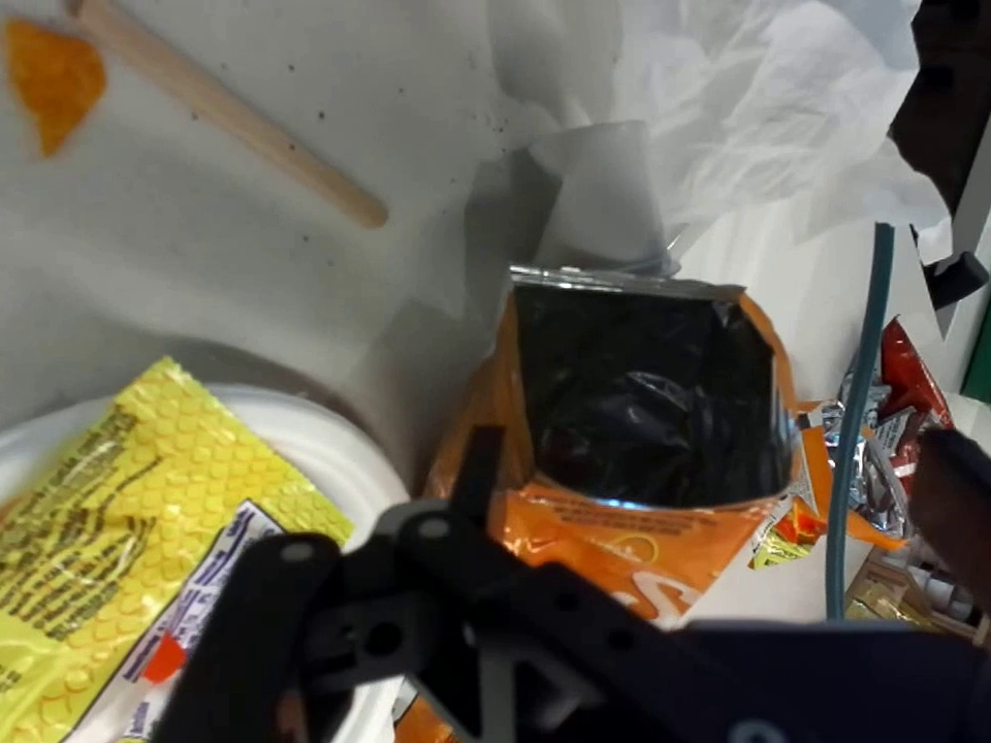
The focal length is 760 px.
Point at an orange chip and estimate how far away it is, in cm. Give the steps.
Pixel: (55, 83)
Edges: (13, 94), (99, 54)
Size in pixels = sqrt((99 - 13)^2 + (94 - 54)^2) = 95 px
Real size: about 1.6 cm
Depth = focal length * real size / size in pixels = 760 * 1.6 / 95 = 12.8 cm
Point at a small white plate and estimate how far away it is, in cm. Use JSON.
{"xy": [326, 422], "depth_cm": 17.6}
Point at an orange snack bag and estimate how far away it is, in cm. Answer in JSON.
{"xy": [642, 392], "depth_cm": 18.8}
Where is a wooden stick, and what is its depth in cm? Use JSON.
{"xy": [240, 112], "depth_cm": 15.8}
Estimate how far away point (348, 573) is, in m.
0.11
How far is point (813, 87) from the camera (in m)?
0.25
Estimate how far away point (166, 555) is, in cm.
15.7
